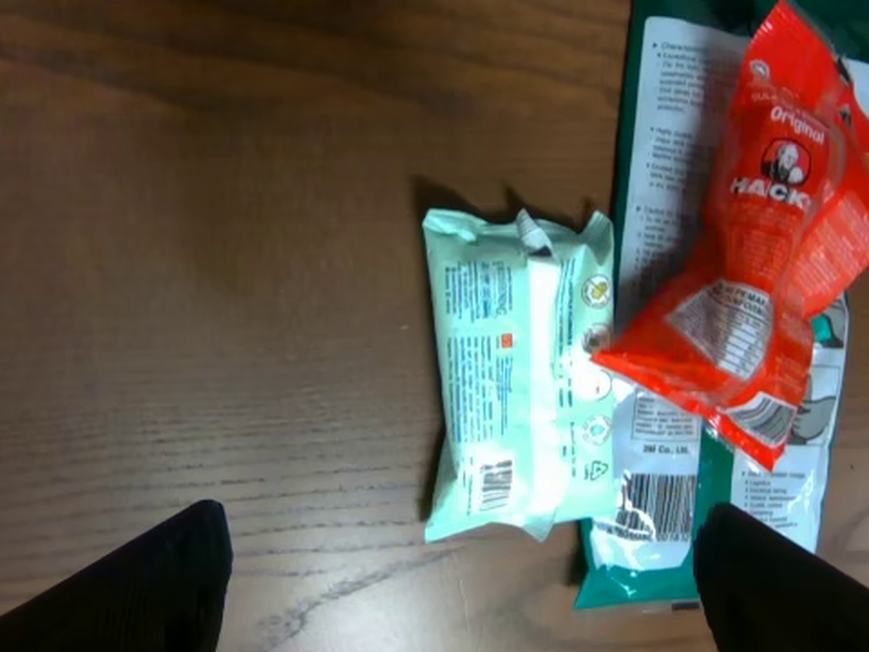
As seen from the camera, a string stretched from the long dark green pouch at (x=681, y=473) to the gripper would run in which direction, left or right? Left
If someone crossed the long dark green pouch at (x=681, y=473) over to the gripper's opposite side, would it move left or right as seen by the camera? Left
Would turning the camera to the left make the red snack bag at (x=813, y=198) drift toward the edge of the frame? Yes
